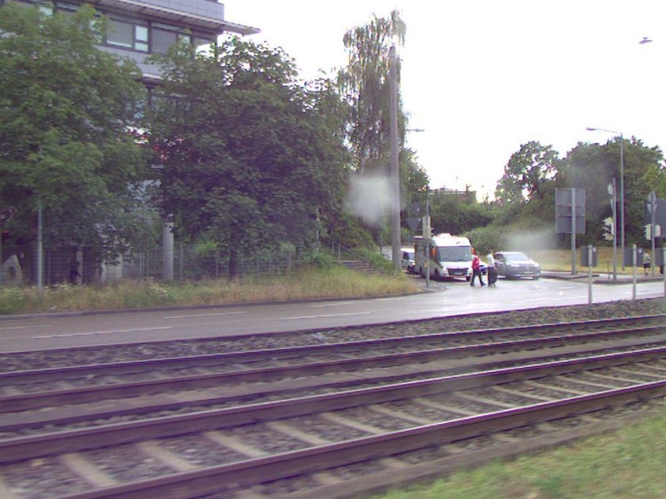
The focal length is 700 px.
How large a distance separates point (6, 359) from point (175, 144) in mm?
23166

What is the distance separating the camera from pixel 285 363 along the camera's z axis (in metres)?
9.04

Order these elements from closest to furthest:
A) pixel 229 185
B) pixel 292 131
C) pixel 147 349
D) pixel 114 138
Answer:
1. pixel 147 349
2. pixel 114 138
3. pixel 229 185
4. pixel 292 131

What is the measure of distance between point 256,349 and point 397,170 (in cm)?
4069

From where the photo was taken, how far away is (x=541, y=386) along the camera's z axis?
8468 millimetres

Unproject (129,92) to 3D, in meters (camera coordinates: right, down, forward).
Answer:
(-7.18, -5.33, 23.94)

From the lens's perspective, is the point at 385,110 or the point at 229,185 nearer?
the point at 229,185

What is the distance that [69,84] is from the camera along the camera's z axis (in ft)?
70.2

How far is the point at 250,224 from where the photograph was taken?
24.8 metres

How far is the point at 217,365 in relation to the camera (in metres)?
9.51

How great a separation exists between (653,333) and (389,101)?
31503mm

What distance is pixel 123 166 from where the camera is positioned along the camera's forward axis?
72.3ft

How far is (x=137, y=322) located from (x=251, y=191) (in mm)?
12415

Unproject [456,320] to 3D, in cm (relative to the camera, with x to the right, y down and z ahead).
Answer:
(241, 134, 1430)

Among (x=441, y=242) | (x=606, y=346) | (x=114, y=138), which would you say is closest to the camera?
(x=606, y=346)

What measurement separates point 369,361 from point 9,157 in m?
15.2

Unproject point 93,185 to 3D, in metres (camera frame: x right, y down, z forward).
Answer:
(-7.45, -1.91, 20.96)

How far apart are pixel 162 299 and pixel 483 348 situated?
41.2ft

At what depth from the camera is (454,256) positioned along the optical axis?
45242 mm

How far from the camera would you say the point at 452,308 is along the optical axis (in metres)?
15.2

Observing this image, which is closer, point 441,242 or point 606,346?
point 606,346

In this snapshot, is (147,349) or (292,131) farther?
(292,131)

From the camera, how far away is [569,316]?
16.0 meters
